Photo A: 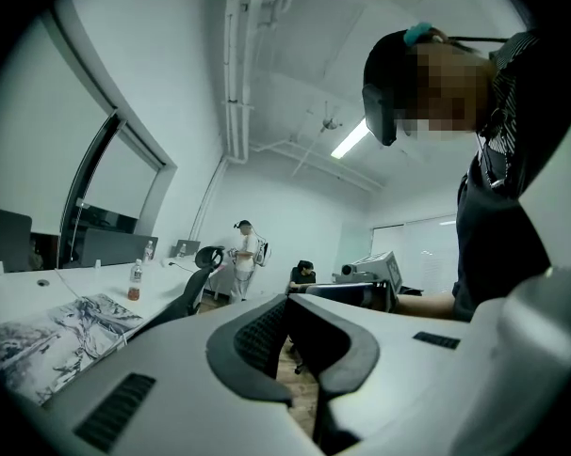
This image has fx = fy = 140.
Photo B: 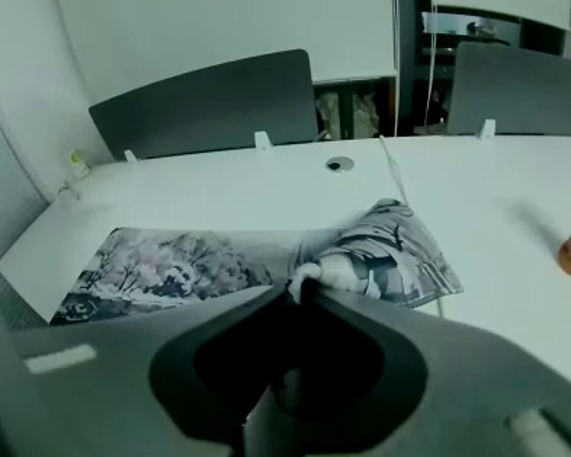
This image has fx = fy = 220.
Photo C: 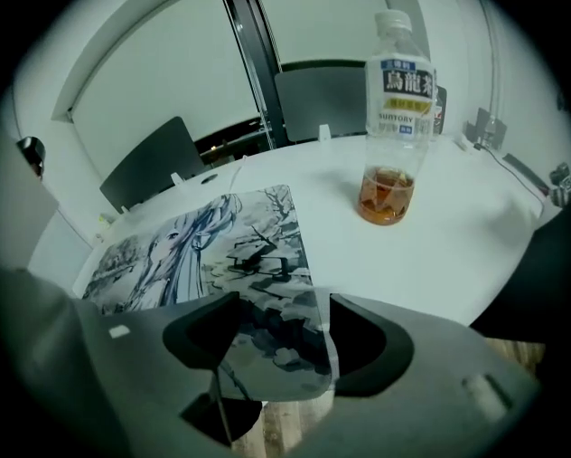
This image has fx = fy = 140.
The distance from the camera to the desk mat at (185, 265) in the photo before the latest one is 1.2 feet.
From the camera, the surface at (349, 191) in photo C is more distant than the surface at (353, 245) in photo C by 0.2 feet.
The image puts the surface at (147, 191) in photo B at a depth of 1.8 feet.
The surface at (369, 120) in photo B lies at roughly 3.8 feet from the camera.
